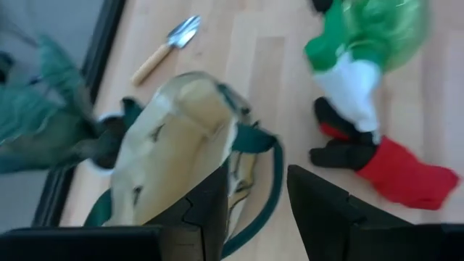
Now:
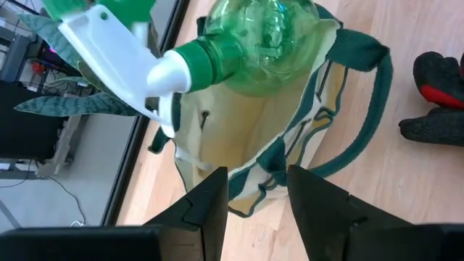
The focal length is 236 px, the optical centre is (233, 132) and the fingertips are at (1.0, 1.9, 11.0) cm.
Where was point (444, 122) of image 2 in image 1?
[338, 152]
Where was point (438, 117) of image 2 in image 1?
[334, 147]
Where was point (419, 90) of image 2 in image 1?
[319, 126]
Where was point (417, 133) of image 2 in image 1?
[323, 160]
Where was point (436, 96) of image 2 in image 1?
[331, 131]
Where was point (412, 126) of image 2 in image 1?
[319, 154]
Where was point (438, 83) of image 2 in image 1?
[331, 121]
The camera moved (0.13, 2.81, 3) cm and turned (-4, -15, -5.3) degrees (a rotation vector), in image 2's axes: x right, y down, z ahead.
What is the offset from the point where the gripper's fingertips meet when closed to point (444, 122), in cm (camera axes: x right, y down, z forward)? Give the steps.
In image 1: (338, 152)
Lens distortion: small
With the camera's turn undone = (338, 152) rotated by (4, 15, 5.3) degrees = (421, 152)
Parallax in y = 152 − 122 = 30 px
Pixels from centre = 152 − 132 = 20 px
Depth = (focal length × move down − pixels from centre × move ahead) ÷ parallax = (236 × 2.81 − 20 × 3) ÷ 30 = (663.16 − 60) ÷ 30 = 603.16 ÷ 30 = 20.1 cm
Right of the camera ≈ 18.2 cm
Down from the camera ≈ -0.9 cm
Offset = (right, down, depth) − fingertips = (18.2, -0.9, 20.1) − (1.0, 1.9, 11.0) = (17.2, -2.8, 9.1) cm
If I closed now, would that point be between the fingertips? no
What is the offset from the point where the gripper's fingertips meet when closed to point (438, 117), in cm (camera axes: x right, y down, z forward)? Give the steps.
In image 1: (334, 147)
Lens distortion: small
With the camera's turn undone = (334, 147) rotated by (4, 15, 5.3) degrees = (416, 146)
Parallax in y = 146 − 117 = 29 px
Pixels from centre = 146 − 132 = 14 px
Depth = (focal length × move down − pixels from centre × move ahead) ÷ parallax = (236 × 2.81 − 14 × 3) ÷ 29 = (663.16 − 42) ÷ 29 = 621.16 ÷ 29 = 21.4 cm
Right of the camera ≈ 18.8 cm
Down from the camera ≈ -1.4 cm
Offset = (right, down, depth) − fingertips = (18.8, -1.4, 21.4) − (1.0, 1.9, 11.0) = (17.8, -3.3, 10.4) cm
If I closed now, would that point be between the fingertips? no
